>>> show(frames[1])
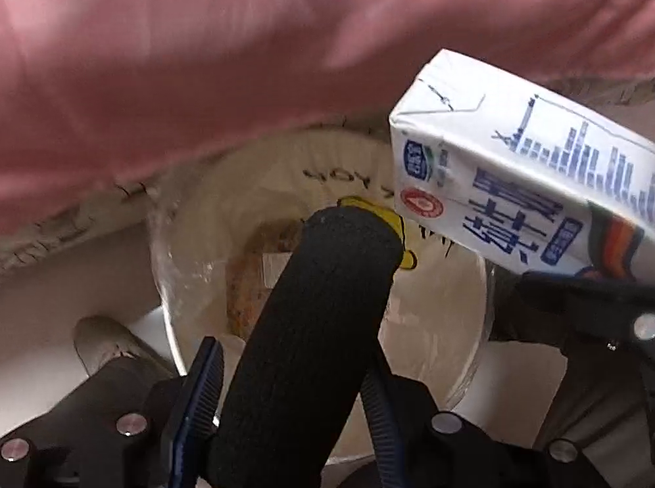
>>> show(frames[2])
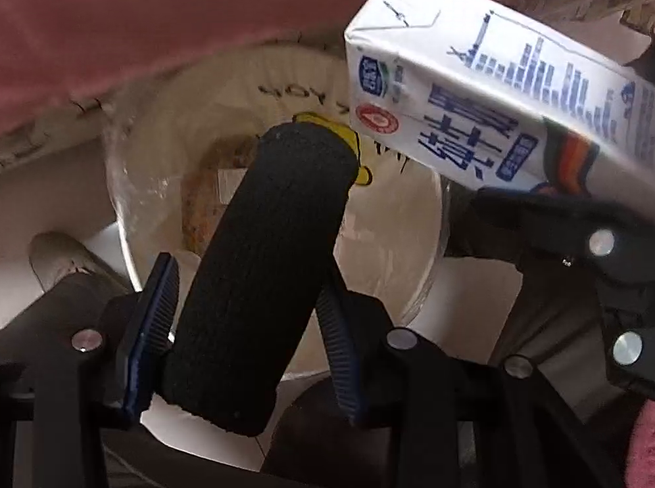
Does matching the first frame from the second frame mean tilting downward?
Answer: No
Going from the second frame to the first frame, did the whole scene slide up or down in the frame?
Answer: Down
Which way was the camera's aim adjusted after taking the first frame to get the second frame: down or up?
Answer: Down
